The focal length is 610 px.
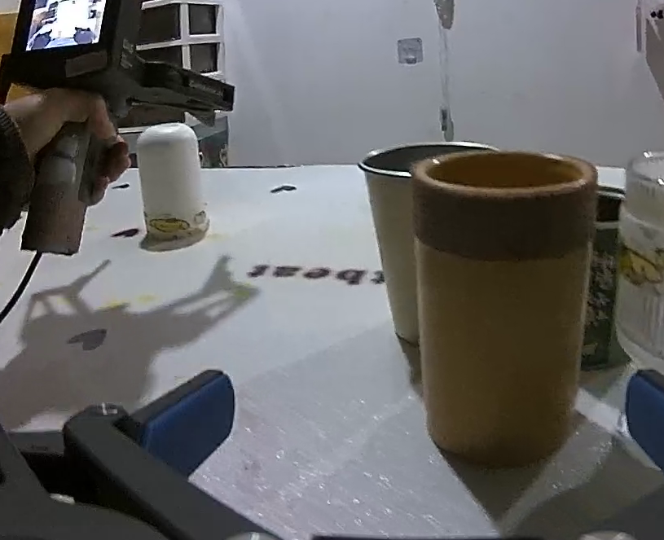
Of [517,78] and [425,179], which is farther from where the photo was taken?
[517,78]

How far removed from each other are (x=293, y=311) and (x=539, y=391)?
205 mm

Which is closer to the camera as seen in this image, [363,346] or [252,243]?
[363,346]

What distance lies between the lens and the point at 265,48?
53.29 inches

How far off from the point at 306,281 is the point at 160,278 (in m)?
0.12

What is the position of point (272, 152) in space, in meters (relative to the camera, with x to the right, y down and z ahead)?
(-0.147, -0.280, 1.445)

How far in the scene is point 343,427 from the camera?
0.28 metres

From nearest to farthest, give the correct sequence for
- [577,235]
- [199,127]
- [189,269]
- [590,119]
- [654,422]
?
[654,422] < [577,235] < [189,269] < [590,119] < [199,127]

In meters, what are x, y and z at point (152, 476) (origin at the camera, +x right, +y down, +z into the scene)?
(-0.025, 0.028, 0.076)

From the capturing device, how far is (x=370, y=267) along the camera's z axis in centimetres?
45.2

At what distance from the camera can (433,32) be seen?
4.005ft

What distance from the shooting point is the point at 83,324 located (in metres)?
0.40

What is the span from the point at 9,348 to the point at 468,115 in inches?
43.47

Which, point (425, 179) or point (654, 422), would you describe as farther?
point (425, 179)

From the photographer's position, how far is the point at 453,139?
129.7 centimetres

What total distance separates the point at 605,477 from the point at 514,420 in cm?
4.6

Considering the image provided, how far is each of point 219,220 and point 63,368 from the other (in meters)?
0.29

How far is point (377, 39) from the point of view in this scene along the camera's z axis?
1.26m

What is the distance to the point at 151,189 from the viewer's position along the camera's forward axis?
54.4cm

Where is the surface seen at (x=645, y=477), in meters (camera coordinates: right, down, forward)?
(0.122, 0.086, 0.209)

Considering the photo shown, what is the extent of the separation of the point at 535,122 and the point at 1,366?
115.4 cm

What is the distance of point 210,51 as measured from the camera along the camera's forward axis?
1.33 metres

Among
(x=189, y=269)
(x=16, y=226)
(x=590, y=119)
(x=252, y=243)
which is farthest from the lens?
(x=590, y=119)
